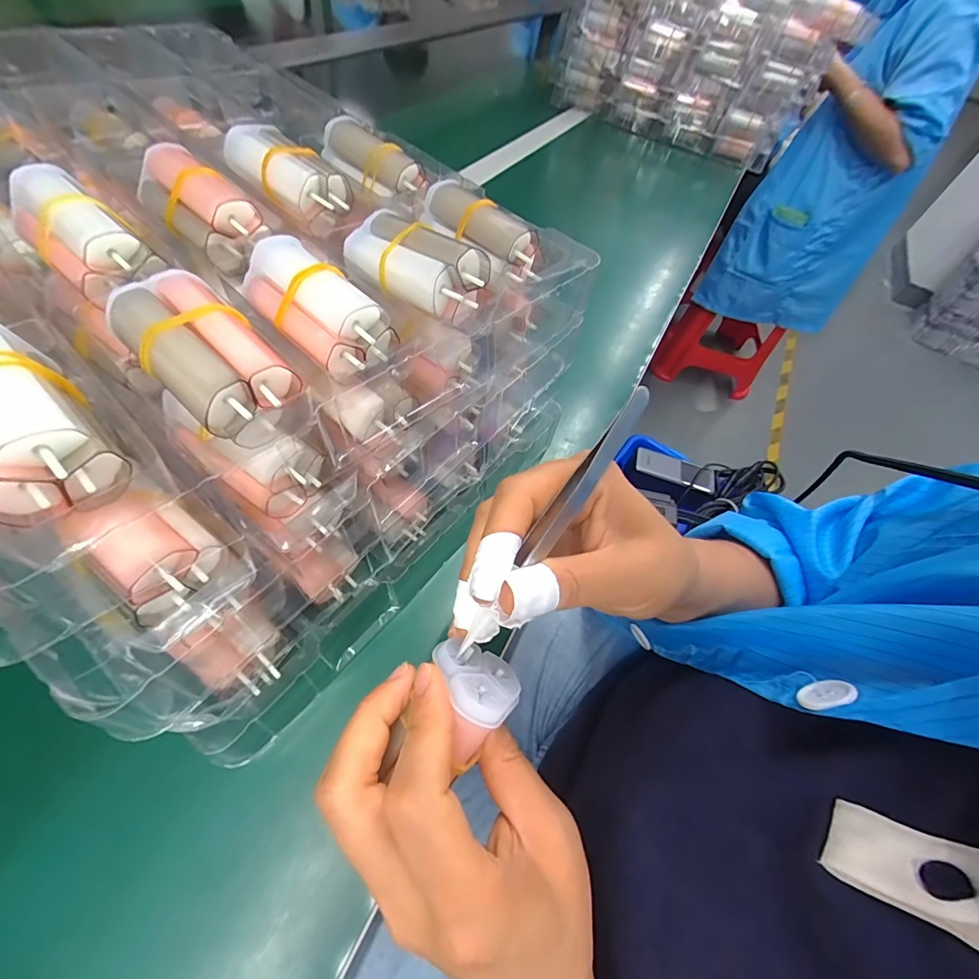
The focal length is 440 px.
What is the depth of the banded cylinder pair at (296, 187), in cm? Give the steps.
Opposite edges: (231, 126), (341, 217)
True span: about 7.7 cm
Span in pixels = sqrt((341 - 231)^2 + (217 - 126)^2) = 143 px
Depth = focal length * true span / span in pixels = 440 * 7.7 / 143 = 23.7 cm
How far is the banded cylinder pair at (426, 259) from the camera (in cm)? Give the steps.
Opposite edges: (345, 239), (478, 304)
True span: about 6.7 cm
Span in pixels = sqrt((478 - 345)^2 + (304 - 239)^2) = 148 px
Depth = focal length * true span / span in pixels = 440 * 6.7 / 148 = 19.9 cm
